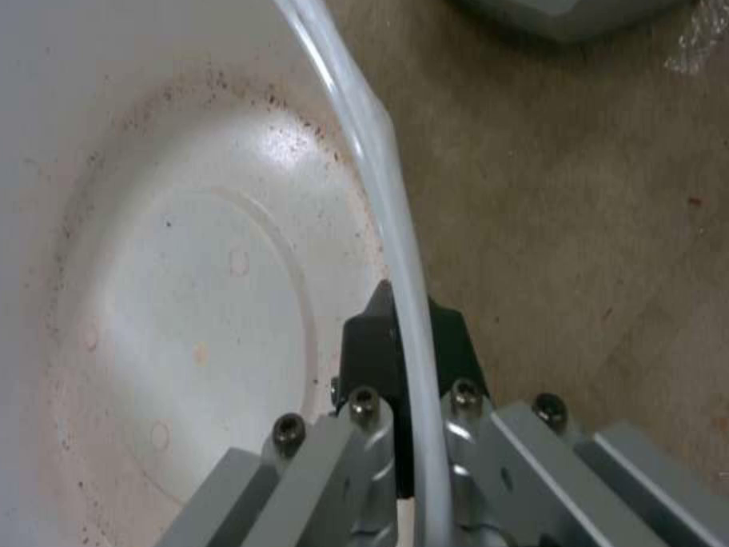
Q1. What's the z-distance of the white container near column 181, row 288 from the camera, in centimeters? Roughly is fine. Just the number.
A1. 18

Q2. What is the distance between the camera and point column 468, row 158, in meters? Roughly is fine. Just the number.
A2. 0.70

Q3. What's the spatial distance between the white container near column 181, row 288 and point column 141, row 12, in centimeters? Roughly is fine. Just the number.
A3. 9

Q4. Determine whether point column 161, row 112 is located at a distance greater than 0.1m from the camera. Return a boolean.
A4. true

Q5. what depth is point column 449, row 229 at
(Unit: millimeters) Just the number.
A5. 716

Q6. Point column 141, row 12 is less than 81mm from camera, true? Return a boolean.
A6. false

